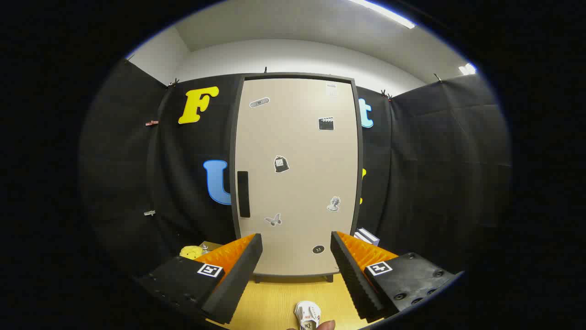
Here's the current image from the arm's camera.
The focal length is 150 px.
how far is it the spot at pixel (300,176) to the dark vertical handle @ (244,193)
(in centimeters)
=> Approx. 16.9 cm
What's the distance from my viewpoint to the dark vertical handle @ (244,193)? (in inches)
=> Approx. 15.9 in
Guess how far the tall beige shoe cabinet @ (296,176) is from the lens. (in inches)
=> Approx. 15.9 in
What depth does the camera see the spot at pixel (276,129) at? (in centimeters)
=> Approx. 39.3 cm
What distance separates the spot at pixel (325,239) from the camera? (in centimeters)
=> Approx. 42.1 cm
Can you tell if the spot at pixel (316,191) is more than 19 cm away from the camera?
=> Yep
